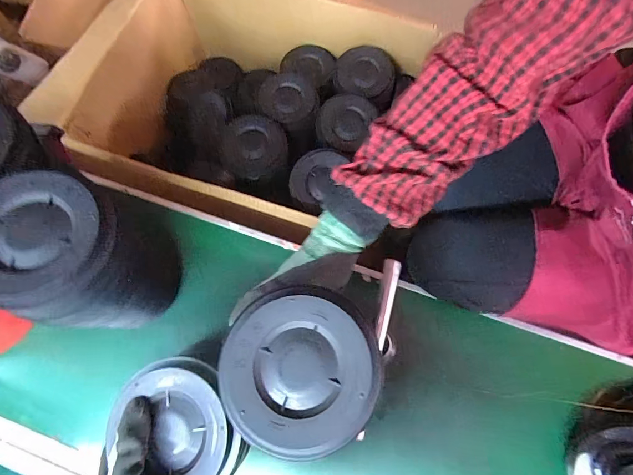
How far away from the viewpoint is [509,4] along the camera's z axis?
0.263 meters

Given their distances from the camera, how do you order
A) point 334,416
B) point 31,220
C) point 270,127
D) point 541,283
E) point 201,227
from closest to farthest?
1. point 334,416
2. point 31,220
3. point 541,283
4. point 201,227
5. point 270,127

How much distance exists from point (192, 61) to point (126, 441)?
3.027ft

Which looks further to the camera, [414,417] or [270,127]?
[270,127]

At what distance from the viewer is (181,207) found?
517 millimetres

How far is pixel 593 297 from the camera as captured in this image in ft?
1.416

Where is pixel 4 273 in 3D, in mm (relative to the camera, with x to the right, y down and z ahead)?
(-240, 28, 266)

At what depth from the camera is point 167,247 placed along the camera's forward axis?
19.51 inches

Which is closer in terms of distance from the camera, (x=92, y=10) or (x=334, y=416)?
(x=334, y=416)

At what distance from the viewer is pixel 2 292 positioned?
26.0 centimetres

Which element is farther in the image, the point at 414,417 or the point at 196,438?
the point at 414,417

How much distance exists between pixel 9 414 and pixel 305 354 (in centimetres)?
43.1

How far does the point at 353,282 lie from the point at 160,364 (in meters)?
0.262

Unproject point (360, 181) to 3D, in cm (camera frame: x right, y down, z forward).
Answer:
(4.1, -5.2, 31.9)

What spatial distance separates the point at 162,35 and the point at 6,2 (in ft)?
3.817

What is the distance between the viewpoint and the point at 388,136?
1.056 ft

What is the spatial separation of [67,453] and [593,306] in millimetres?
668

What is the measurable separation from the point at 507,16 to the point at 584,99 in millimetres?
240

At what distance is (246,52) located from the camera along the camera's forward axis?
0.904 m

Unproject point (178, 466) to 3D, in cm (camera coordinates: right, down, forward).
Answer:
(-11.7, 19.4, 29.2)

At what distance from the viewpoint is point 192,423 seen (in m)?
0.300

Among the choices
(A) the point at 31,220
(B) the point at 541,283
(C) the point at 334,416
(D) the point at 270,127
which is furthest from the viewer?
(D) the point at 270,127

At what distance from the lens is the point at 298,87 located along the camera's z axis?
2.225 feet
